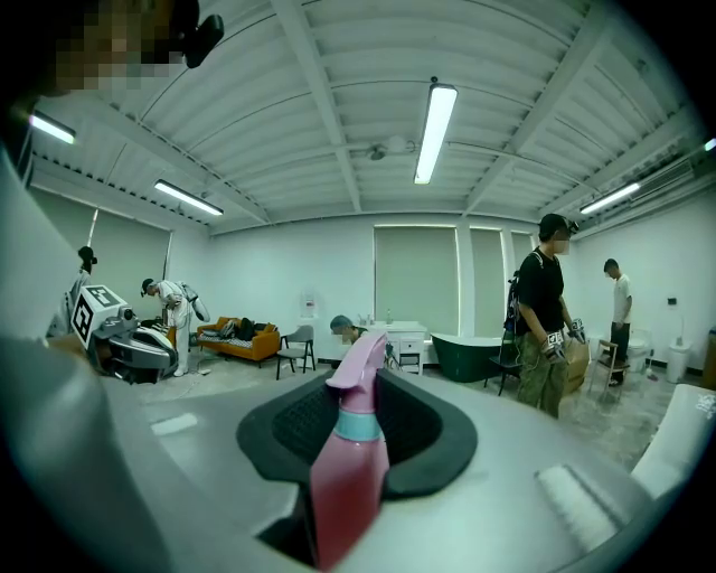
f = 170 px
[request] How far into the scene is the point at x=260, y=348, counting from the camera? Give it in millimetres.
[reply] 2625 millimetres
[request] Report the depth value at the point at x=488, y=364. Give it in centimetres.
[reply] 200.0 centimetres
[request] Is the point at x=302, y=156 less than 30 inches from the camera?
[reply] no
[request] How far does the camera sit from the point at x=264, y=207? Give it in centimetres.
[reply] 297.6 centimetres
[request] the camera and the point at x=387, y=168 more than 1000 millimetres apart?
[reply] yes
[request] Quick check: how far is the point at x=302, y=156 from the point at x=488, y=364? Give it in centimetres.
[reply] 382.1 centimetres
